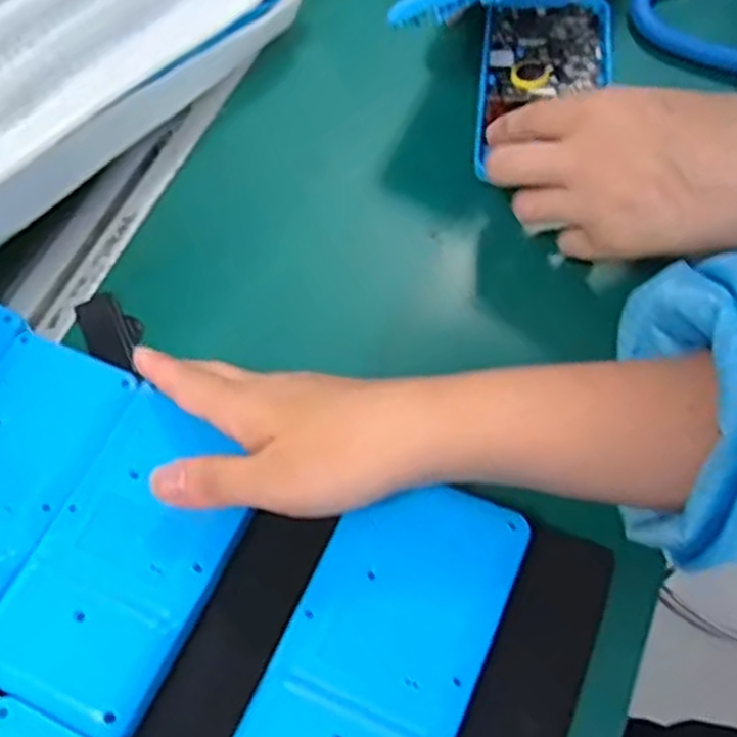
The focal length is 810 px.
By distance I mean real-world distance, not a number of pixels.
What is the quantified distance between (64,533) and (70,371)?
7.6 centimetres

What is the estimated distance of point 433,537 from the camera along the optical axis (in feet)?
1.017

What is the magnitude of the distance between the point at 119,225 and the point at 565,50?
26.8 cm

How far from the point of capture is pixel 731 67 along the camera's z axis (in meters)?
0.460

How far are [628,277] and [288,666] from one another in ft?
0.779

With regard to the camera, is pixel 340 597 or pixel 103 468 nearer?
pixel 340 597

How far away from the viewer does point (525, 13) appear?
49.1cm

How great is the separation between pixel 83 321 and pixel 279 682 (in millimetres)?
213

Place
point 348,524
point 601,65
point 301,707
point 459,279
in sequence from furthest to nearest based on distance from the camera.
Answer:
point 601,65, point 459,279, point 348,524, point 301,707

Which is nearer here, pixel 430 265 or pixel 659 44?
pixel 430 265

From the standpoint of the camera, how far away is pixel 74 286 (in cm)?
41.7

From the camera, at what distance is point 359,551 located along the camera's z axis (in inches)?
12.18

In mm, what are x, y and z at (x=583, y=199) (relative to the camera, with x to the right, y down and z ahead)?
(93, -73, 359)

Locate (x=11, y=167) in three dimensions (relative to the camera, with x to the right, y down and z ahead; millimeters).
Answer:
(-172, -96, 388)

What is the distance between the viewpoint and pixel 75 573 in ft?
1.011

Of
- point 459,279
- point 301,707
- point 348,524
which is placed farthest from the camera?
point 459,279

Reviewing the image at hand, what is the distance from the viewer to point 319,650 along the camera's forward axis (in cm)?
29.0

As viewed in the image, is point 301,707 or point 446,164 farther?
point 446,164

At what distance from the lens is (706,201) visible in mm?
334

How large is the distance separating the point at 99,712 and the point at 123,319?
7.64 inches

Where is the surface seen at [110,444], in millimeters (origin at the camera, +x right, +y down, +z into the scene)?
(-109, 32, 338)

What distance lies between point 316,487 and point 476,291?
16.0cm

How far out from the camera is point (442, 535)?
31.0 cm
